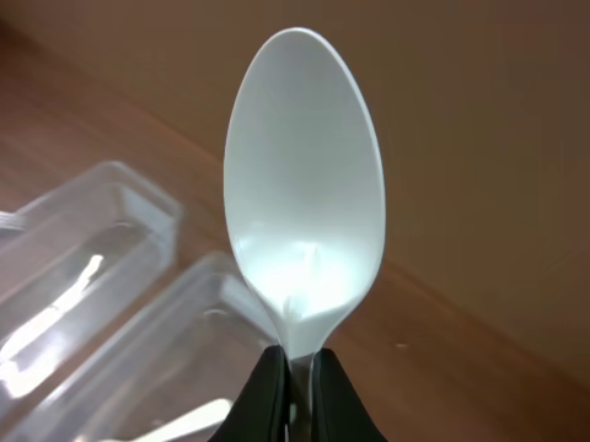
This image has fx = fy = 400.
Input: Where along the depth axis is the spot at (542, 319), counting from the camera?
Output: 0.495 m
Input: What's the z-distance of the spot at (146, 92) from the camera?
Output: 0.680 m
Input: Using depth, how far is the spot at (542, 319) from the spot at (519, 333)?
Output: 0.047 m
